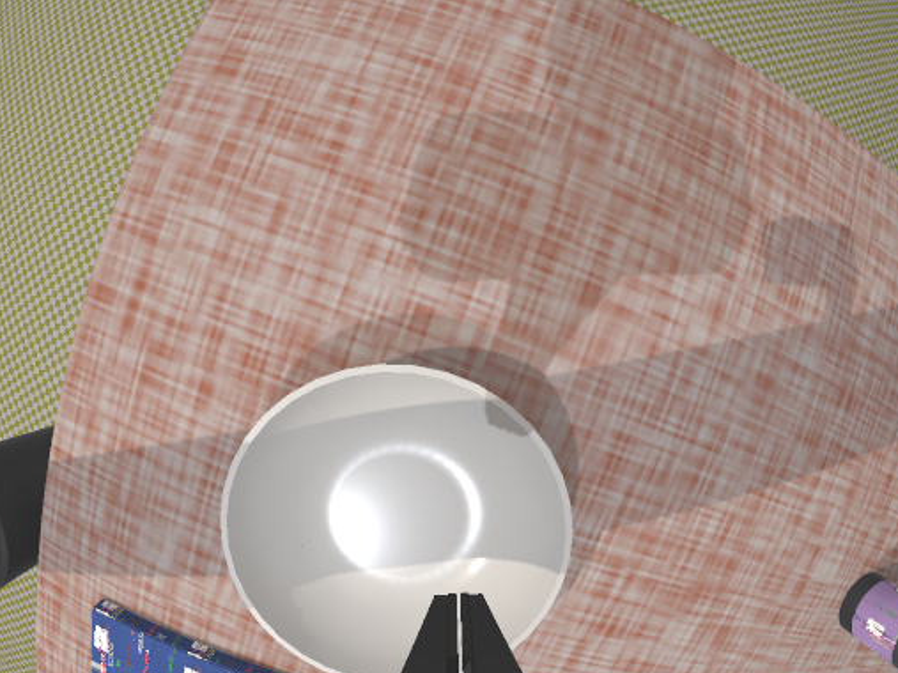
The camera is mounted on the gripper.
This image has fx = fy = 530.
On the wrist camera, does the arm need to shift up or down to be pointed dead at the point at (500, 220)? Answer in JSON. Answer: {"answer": "up"}
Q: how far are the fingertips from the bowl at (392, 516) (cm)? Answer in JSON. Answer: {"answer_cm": 10.5}
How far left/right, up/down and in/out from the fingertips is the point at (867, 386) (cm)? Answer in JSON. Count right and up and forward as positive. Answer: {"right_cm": 25.1, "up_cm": 5.3, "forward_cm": 11.5}
